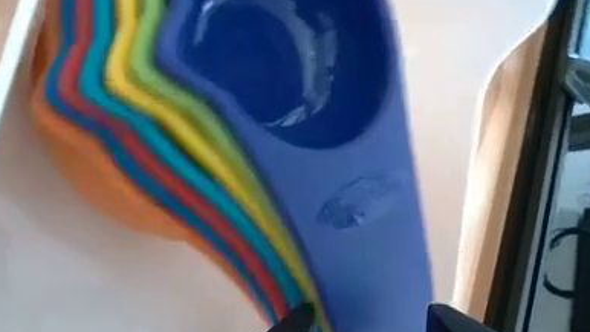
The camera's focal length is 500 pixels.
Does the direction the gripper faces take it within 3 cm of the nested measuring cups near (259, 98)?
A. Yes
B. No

B.

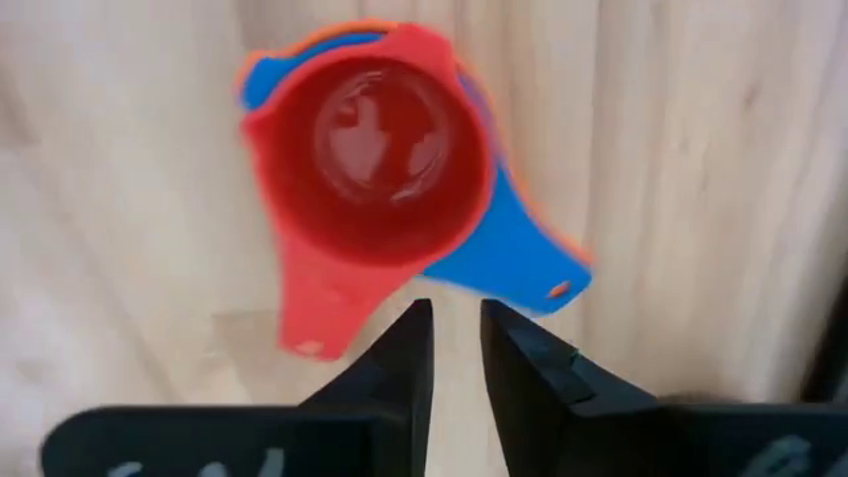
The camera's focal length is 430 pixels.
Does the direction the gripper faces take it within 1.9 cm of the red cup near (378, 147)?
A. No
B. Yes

A.

